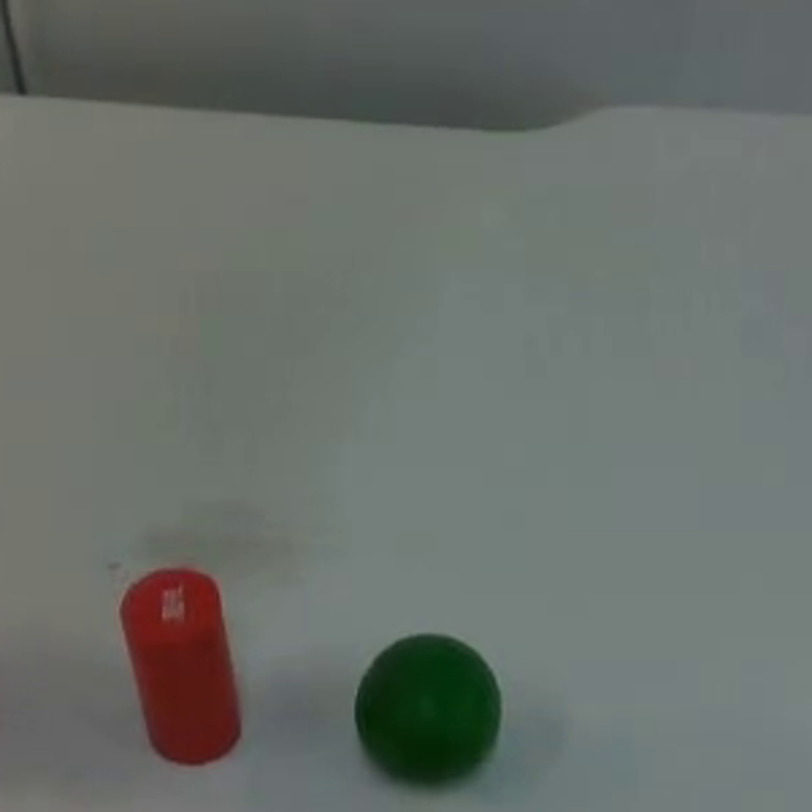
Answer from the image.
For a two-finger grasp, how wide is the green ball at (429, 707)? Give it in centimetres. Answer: 4.3 cm.
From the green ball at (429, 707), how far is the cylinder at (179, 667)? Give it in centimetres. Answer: 7.2 cm.
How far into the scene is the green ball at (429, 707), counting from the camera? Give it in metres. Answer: 0.470 m.
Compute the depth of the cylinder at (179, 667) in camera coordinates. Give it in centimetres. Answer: 46.9 cm.
